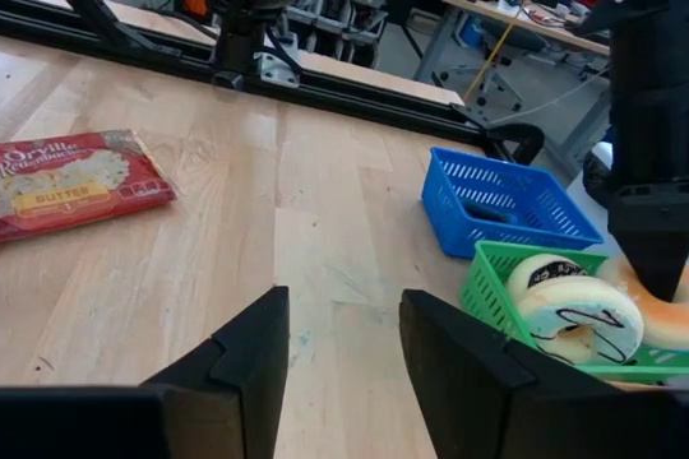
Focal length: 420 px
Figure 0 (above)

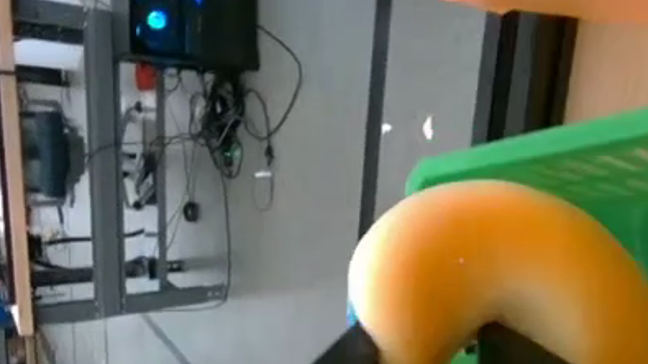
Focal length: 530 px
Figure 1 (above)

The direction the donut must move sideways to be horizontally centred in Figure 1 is left.
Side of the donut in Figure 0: right.
